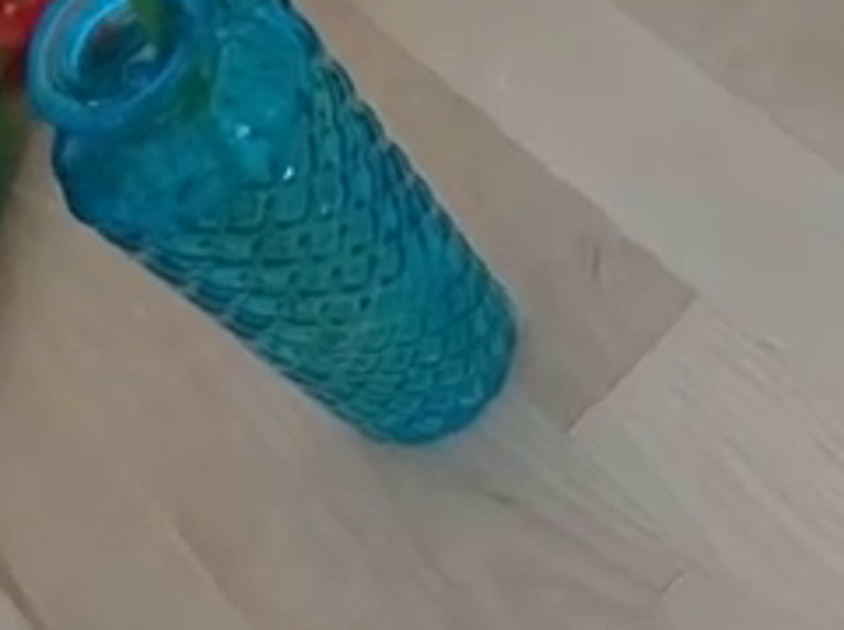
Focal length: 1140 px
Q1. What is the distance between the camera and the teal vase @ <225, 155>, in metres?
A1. 0.188m

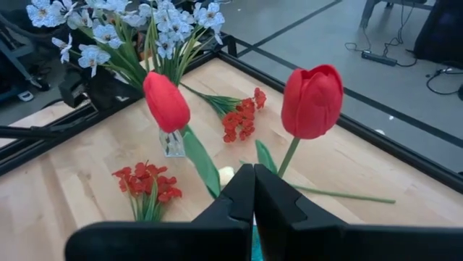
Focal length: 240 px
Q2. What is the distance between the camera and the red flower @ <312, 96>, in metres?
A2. 0.126m

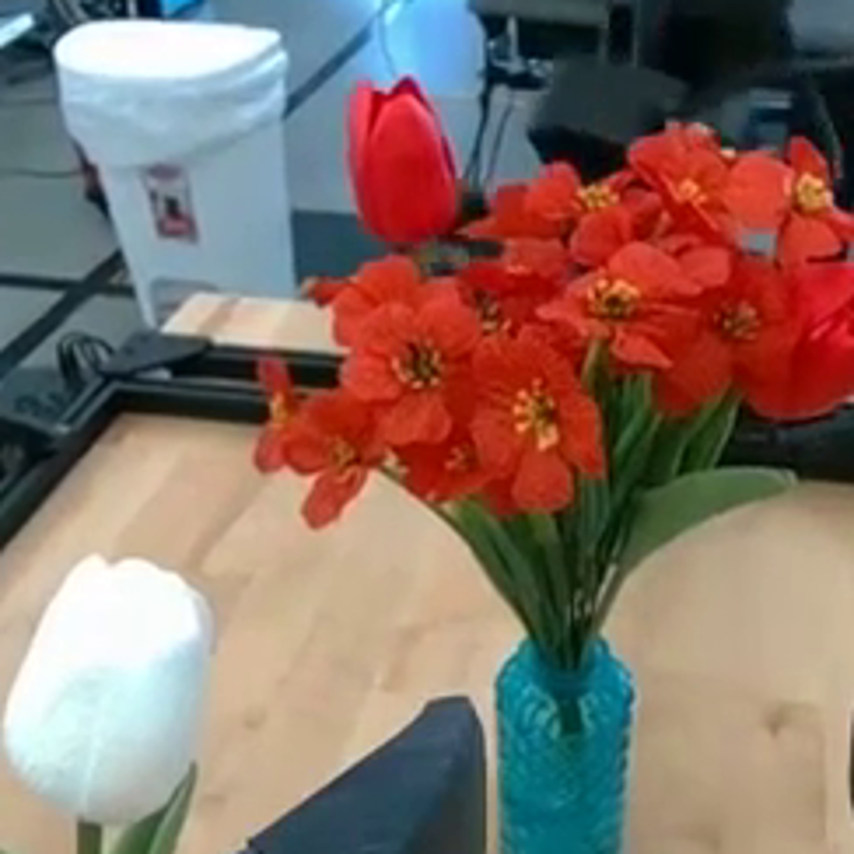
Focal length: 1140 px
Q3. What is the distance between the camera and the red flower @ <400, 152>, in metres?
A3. 0.323m

